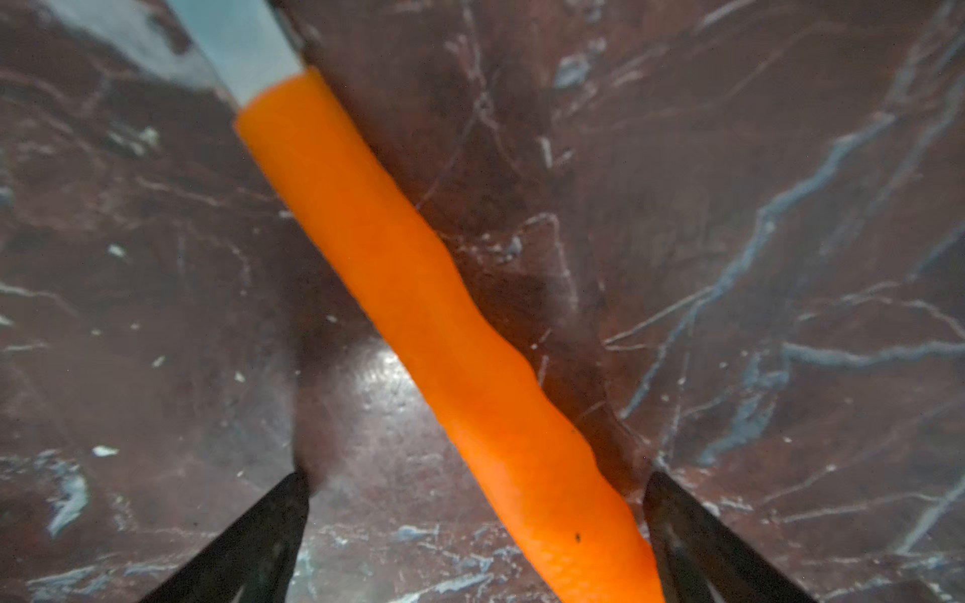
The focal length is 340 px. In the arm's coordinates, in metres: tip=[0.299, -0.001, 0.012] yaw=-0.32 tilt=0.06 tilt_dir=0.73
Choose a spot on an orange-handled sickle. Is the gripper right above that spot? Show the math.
Orange-handled sickle: pixel (527, 455)
Where the gripper would land: (477, 481)
Error right in the image ≈ 0.010 m
Error up in the image ≈ 0.029 m
Image right, in the arm's axes = (cos(yaw), sin(yaw)) = (cos(-0.32), sin(-0.32)) = (0.949, -0.315)
Image up, in the arm's axes = (-sin(yaw), cos(yaw)) = (0.315, 0.949)
Move = error right × image right + error up × image up = 0.010 × (0.949, -0.315) + 0.029 × (0.315, 0.949) = (0.019, 0.024) m
Target = tip + move = (0.299, -0.001) + (0.019, 0.024) = (0.318, 0.023) m
Distance to move = √(0.019² + 0.024²) = 0.031 m
Lined up (within 0.02 m)? 0.031 ≥ 0.02, so no
